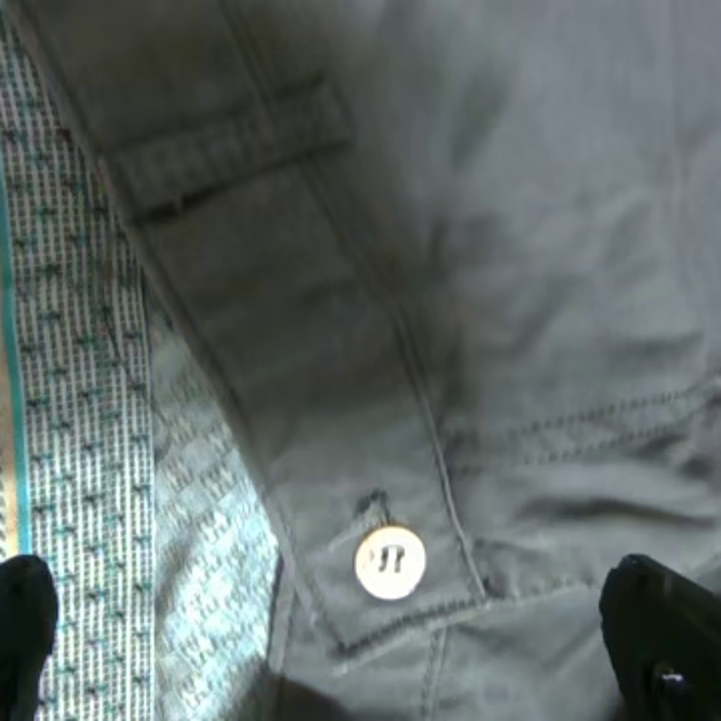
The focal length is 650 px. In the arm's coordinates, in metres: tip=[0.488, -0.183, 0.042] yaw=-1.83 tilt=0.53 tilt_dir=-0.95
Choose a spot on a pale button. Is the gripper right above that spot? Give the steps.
Pale button: pixel (387, 565)
Where the gripper would land: (251, 505)
Offset right in the picture ≈ 0.031 m
Offset up in the picture ≈ -0.017 m
Picture right, in the arm's axes = (cos(yaw), sin(yaw)) = (cos(-1.83), sin(-1.83)) = (-0.256, -0.967)
Picture up, in the arm's axes = (-sin(yaw), cos(yaw)) = (0.967, -0.256)
Move = offset right × picture right + offset up × picture up = 0.031 × (-0.256, -0.967) + (-0.017) × (0.967, -0.256) = (-0.024, -0.026) m
New position = tip + move = (0.488, -0.183) + (-0.024, -0.026) = (0.464, -0.209) m
Distance to move = √((-0.024)² + (-0.026)²) = 0.035 m
Lined up (within 0.02 m)? 0.035 ≥ 0.02, so no
